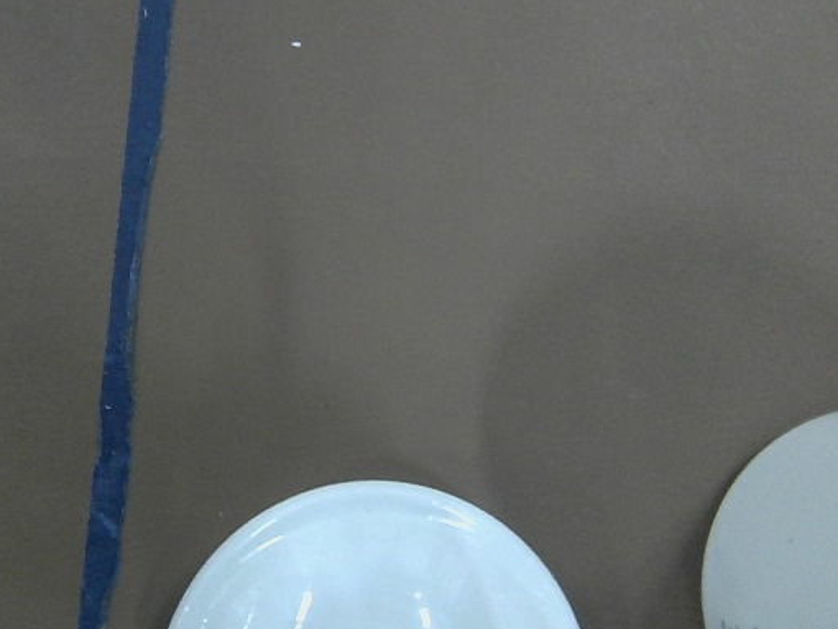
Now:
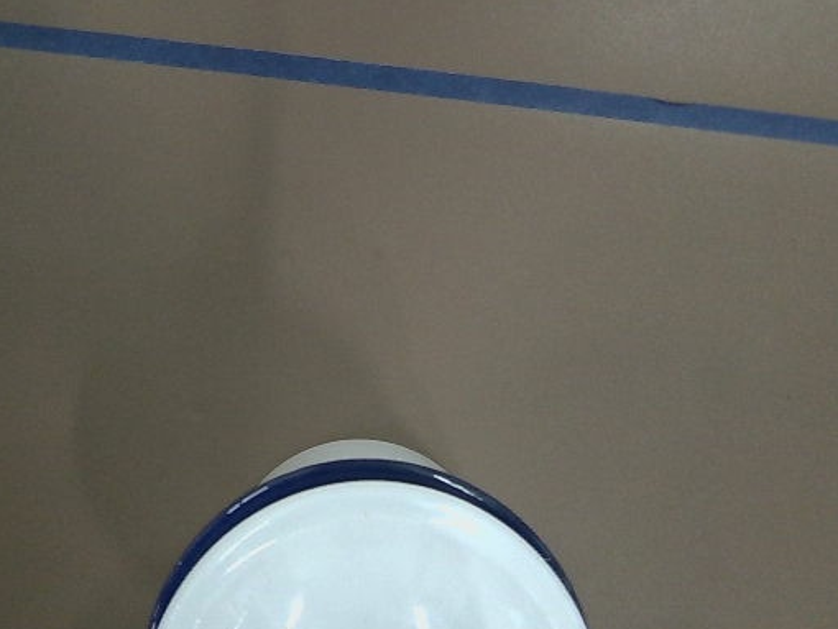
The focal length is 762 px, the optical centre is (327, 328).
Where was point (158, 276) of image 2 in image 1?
[564, 205]
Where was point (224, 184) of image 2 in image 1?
[641, 81]
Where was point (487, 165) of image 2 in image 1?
out of view
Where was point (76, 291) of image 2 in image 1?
[454, 231]
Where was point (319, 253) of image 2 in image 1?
[776, 164]
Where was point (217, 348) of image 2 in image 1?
[653, 297]
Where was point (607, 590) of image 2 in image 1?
out of view
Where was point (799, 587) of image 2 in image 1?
out of view
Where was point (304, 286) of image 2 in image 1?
[761, 208]
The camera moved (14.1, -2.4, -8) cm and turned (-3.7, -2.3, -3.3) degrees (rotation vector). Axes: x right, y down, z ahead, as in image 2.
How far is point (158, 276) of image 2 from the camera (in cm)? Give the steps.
Same point in image 1: (564, 205)
Lens distortion: small
Corrected for the turn = (564, 205) rotated by (3.7, 2.3, 3.3) degrees = (609, 167)
Disparity in x = 609 - 158 = 451 px
Pixels from centre = 609 - 327 = 282 px
Depth = (focal length × move right - pixels from centre × move ahead) / disparity = (762 × 14.1 - 282 × (-8)) / 451 = (10744.2 - (-2256)) / 451 = 13000.2 / 451 = 28.8 cm
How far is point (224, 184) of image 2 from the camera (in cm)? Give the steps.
Same point in image 1: (641, 81)
Lens distortion: small
Corrected for the turn = (641, 81) rotated by (3.7, 2.3, 3.3) degrees = (701, 41)
Disparity in x = 701 - 224 = 477 px
Pixels from centre = 701 - 327 = 374 px
Depth = (focal length × move right - pixels from centre × move ahead) / disparity = (762 × 14.1 - 374 × (-8)) / 477 = (10744.2 - (-2992)) / 477 = 13736.2 / 477 = 28.8 cm
